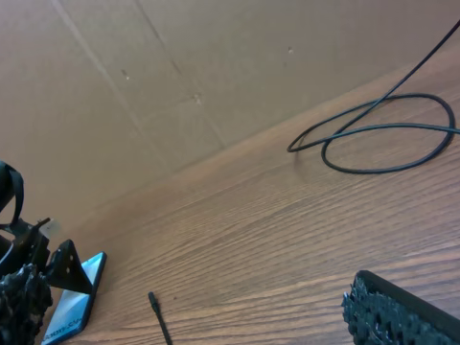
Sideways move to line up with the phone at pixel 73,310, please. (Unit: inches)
It comes to 7.4 inches to the left.
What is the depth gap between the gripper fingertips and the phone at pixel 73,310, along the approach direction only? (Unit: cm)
The phone at pixel 73,310 is 25.3 centimetres ahead.
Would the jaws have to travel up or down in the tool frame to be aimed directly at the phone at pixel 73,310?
Go down.
